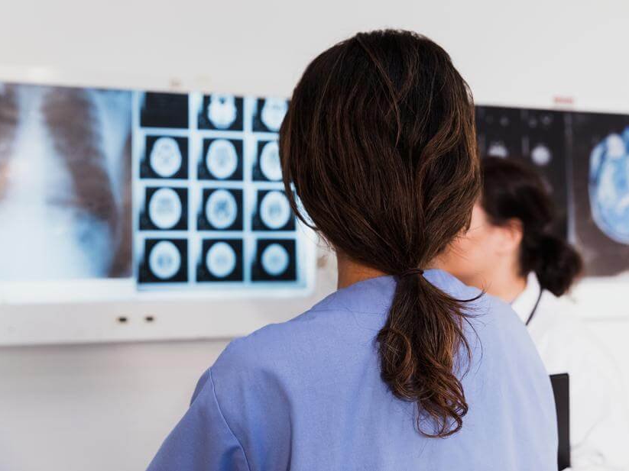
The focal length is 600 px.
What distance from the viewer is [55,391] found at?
4.06 feet

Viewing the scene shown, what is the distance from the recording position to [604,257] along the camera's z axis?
155 centimetres

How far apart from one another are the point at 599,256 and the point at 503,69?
55 cm

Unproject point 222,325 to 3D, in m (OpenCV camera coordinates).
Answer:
(-0.20, 0.19, 1.28)

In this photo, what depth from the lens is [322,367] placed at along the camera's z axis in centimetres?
55

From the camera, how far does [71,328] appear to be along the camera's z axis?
3.94 feet

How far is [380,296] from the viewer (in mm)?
591

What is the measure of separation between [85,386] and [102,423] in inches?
3.3

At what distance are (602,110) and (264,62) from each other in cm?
88

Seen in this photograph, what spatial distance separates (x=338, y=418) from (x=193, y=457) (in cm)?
14

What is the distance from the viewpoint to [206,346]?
1320mm

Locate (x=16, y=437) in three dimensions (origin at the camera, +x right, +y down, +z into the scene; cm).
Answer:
(-60, 40, 122)

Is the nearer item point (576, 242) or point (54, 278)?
point (54, 278)

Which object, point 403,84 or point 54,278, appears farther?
point 54,278

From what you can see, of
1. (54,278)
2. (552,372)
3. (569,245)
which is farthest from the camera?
(569,245)

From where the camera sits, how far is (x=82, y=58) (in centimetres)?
126

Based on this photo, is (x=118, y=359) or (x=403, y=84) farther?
(x=118, y=359)

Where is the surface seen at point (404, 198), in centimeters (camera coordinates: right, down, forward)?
(9, -4, 58)

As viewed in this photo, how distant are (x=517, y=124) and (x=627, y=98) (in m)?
0.34

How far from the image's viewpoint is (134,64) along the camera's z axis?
4.20 ft

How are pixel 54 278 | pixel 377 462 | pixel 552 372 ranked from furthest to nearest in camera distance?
pixel 54 278, pixel 552 372, pixel 377 462

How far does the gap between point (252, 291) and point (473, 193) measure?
75cm

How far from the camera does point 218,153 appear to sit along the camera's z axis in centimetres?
130
